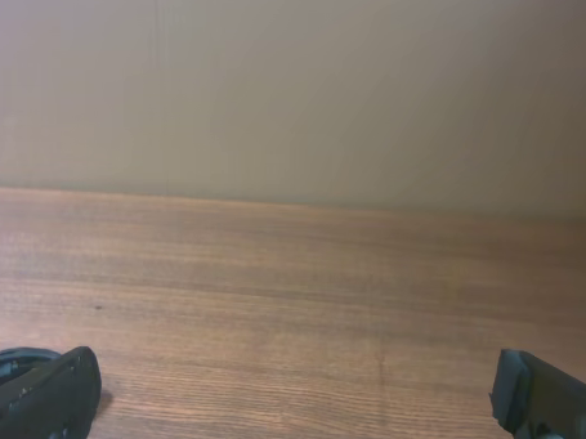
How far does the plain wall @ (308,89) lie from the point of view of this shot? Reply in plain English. Measured from the camera, the plain wall @ (308,89) is 57.2 cm away.
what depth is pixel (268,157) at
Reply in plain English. Pixel (268,157) is at a depth of 61.9 cm.
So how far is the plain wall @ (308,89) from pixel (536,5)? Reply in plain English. The plain wall @ (308,89) and pixel (536,5) are 30.3 cm apart.
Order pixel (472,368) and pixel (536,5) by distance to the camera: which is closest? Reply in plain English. The nearer to the camera, of pixel (472,368) and pixel (536,5), is pixel (472,368).
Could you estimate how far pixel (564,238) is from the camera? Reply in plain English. The camera depth at pixel (564,238) is 56.6 cm.
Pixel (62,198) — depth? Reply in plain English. The distance between the lens and pixel (62,198) is 62.1 cm.
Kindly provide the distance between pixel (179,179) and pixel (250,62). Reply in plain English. Measured in 3D, the distance from pixel (179,179) to pixel (250,62) is 20.7 cm.
